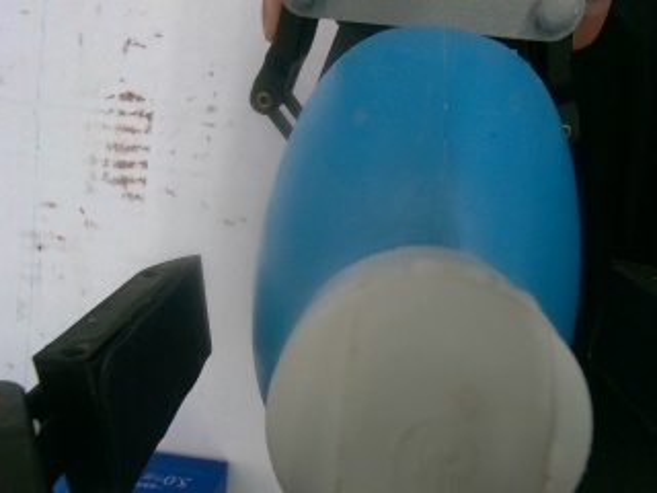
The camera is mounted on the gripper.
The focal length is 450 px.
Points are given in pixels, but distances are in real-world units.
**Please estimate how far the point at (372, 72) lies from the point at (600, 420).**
Roughly 17.3 in.

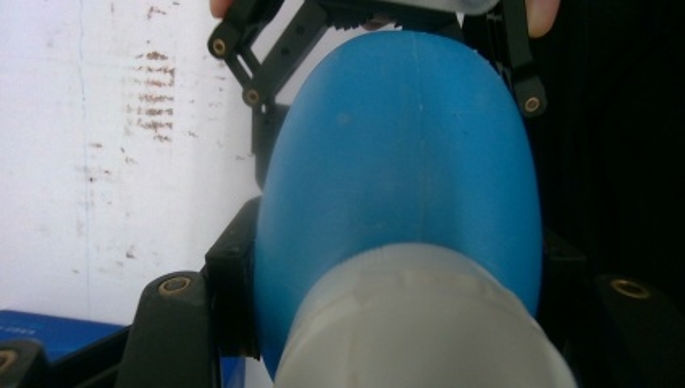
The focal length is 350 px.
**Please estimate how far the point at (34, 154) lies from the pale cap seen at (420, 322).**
Roughly 15.3 in.

